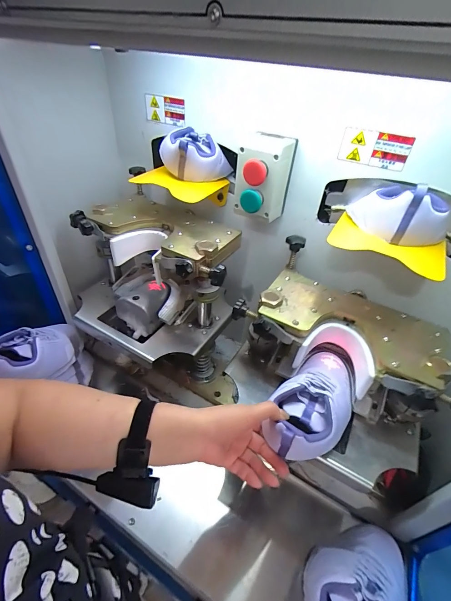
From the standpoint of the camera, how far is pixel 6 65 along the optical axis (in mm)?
411

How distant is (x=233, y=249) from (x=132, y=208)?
228 mm

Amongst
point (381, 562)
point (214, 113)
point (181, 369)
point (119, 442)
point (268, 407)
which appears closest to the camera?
point (119, 442)

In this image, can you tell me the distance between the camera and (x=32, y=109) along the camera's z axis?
1.576 ft

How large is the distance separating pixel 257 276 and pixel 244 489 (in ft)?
1.677

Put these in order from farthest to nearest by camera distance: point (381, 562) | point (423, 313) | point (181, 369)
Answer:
1. point (181, 369)
2. point (423, 313)
3. point (381, 562)

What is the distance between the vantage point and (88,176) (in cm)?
62.2

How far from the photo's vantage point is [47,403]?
332mm

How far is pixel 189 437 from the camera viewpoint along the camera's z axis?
13.33 inches

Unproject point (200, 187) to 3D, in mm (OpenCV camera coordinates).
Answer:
(-48, -216, 555)

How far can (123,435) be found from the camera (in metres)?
0.332

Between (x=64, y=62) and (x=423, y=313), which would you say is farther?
(x=423, y=313)

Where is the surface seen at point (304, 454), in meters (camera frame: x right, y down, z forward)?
(0.106, 0.206, 0.388)

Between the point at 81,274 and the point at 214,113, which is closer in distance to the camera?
the point at 214,113

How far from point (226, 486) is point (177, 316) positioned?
1.449 feet

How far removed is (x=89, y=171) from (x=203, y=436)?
1.873ft

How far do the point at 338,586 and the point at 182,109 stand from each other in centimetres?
76.2

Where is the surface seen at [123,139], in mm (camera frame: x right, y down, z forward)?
(-214, -340, 612)

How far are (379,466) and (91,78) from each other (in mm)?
654

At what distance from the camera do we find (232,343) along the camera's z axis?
80.0 cm

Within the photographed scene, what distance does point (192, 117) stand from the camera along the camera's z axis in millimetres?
598

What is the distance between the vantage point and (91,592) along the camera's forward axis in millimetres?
267

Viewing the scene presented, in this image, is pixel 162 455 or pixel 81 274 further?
pixel 81 274
